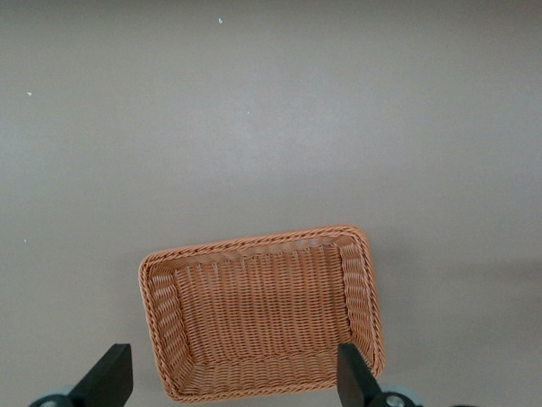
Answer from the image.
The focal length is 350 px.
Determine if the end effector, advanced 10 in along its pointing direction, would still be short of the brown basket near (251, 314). yes
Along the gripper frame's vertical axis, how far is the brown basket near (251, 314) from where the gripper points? down 5.1 in
